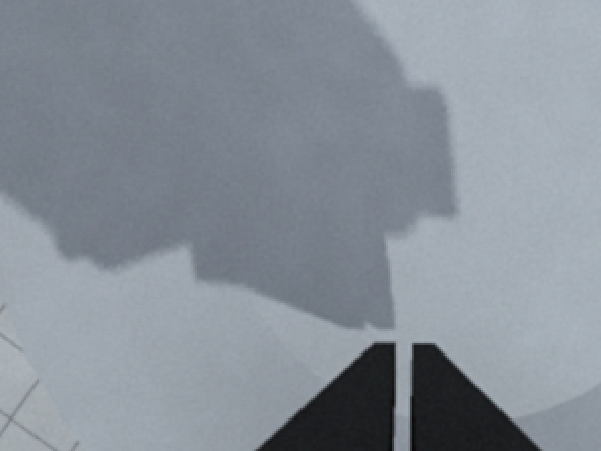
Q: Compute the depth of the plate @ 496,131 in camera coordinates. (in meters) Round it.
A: About 0.11 meters
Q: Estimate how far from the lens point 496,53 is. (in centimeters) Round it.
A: About 11 centimeters
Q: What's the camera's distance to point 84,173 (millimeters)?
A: About 124 millimeters
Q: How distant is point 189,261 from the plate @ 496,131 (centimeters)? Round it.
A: About 8 centimeters
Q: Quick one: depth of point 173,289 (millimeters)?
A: About 126 millimeters
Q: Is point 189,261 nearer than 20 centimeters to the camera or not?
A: Yep
